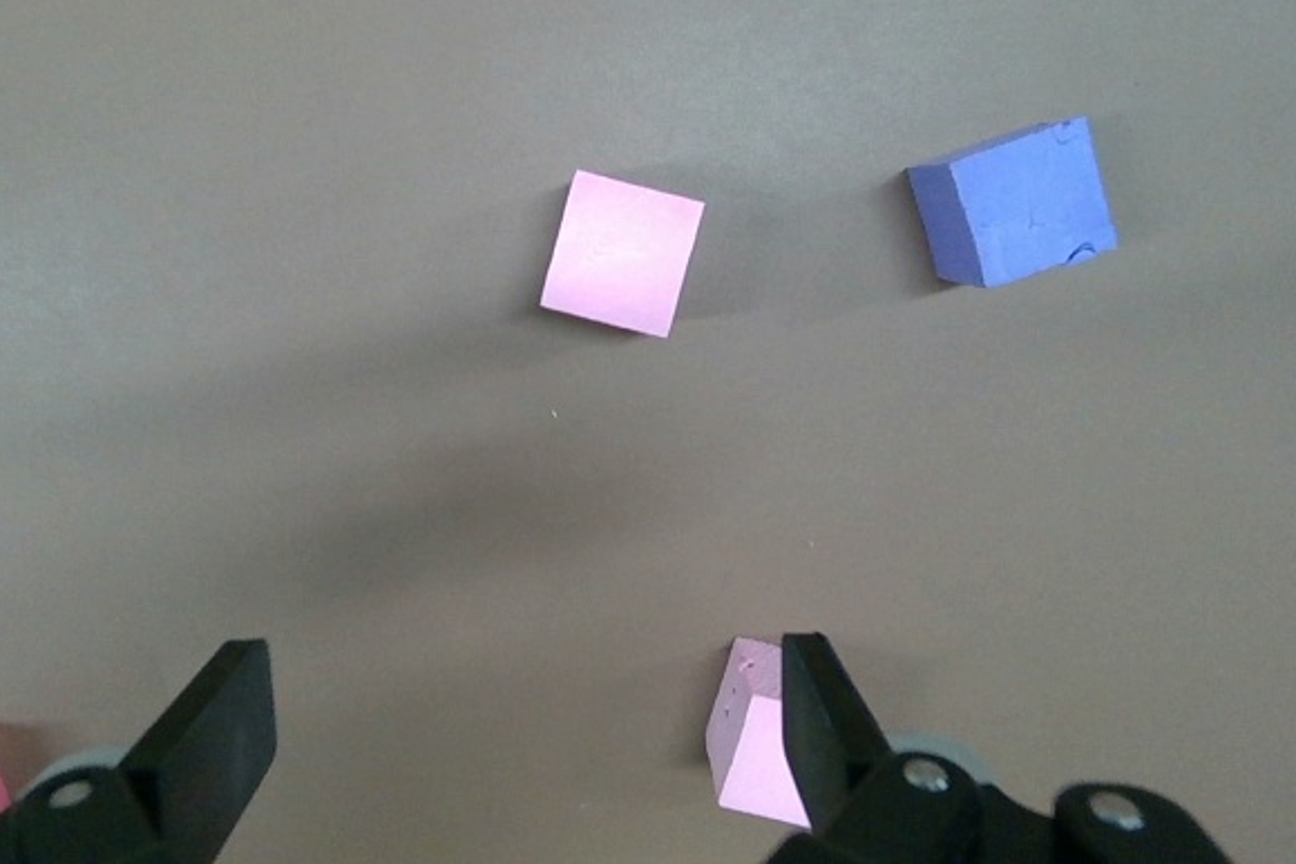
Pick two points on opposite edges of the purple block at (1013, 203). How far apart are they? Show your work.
Real size ≈ 6.1 cm
Edge pixels: (995, 140), (1033, 273)
Size in pixels = √((1033 − 995)² + (273 − 140)²) = 138 px
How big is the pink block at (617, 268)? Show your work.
Real size ≈ 6.2 cm
Edge pixels: (603, 323), (639, 187)
Size in pixels = √((639 − 603)² + (323 − 187)²) = 141 px
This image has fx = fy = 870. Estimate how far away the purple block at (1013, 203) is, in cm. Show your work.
Depth = focal length × real size ÷ size in pixels = 870 × 6.1 ÷ 138 = 38.5 cm
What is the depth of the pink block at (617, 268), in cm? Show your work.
Depth = focal length × real size ÷ size in pixels = 870 × 6.2 ÷ 141 = 38.3 cm
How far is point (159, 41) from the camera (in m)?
0.432
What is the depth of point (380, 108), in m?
0.434
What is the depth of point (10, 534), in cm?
47.0
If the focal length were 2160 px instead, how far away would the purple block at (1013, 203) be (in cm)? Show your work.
Depth = focal length × real size ÷ size in pixels = 2160 × 6.1 ÷ 138 = 95.5 cm
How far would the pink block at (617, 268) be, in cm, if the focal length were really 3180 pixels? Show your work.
Depth = focal length × real size ÷ size in pixels = 3180 × 6.2 ÷ 141 = 139.8 cm
